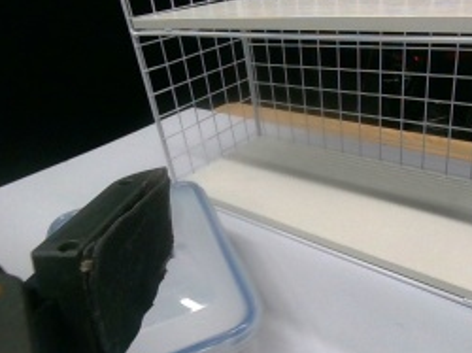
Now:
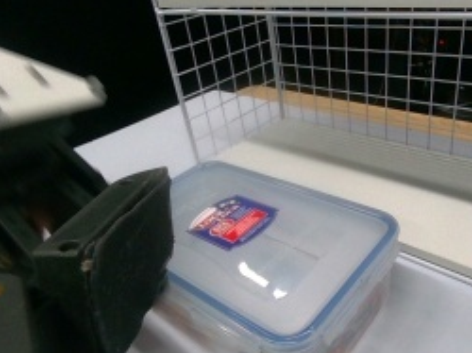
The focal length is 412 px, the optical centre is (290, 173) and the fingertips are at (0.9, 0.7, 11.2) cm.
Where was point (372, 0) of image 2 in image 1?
[343, 24]
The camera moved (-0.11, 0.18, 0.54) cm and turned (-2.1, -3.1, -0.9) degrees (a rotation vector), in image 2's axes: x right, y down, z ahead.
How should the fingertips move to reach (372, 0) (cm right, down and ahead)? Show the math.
Match in image 1: (343, 24)
Lens distortion: small
With the camera's turn undone = (343, 24) rotated by (2.1, 3.1, 0.9) degrees = (369, 6)
Parallax in y = 6 - 0 = 6 px, too small to triangulate
Estimated depth ~ 27.0 cm
Right of the camera = (x - centre x) * depth / focal length = (372 - 290) * 27.0 / 412 = 5.4 cm
Down from the camera = (y - centre y) * depth / focal length = (0 - 173) * 27.0 / 412 = -11.3 cm
From the fingertips = (right, down, depth) - fingertips = (5.4, -11.3, 27.0) - (0.9, 0.7, 11.2) = (4.5, -12.0, 15.8) cm
If I closed now, would that point be between the fingertips? no
